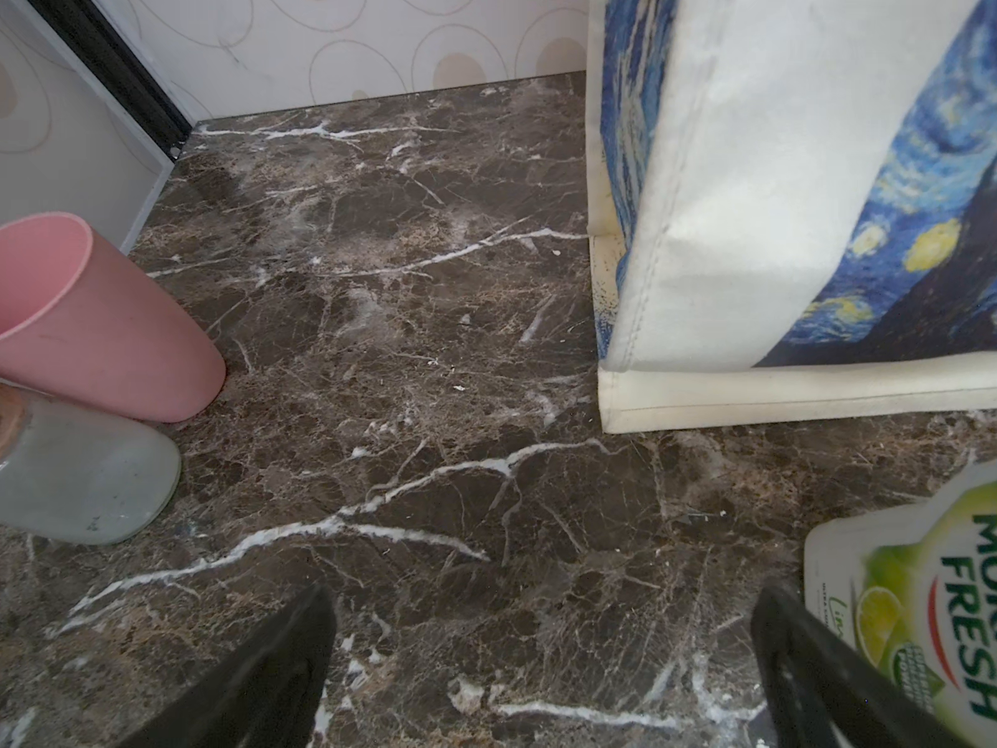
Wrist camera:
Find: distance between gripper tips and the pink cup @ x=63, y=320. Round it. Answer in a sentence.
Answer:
Measured from the fingertips, the pink cup @ x=63, y=320 is 25 cm away.
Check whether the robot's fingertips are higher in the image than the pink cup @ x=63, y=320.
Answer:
No.
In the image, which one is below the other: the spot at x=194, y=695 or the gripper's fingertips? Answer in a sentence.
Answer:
The spot at x=194, y=695 appears below the gripper's fingertips in the image.
